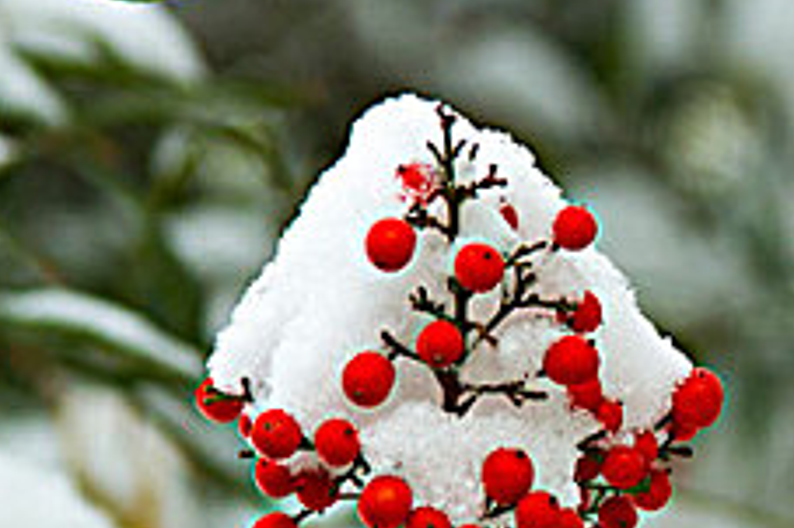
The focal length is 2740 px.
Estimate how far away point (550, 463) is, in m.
0.392
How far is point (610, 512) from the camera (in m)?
0.400
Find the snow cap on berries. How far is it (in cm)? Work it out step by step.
Pixel: (376, 305)
Edge pixels: (281, 246), (666, 410)
Size in the image = sqrt((666 - 281)^2 + (410 - 246)^2) = 418 px
Actual size ≈ 5.9 cm
Depth = focal length * actual size / size in the image = 2740 * 5.9 / 418 = 38.7 cm
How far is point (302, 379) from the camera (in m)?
0.380
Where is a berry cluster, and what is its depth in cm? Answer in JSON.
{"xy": [456, 379], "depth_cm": 38.5}
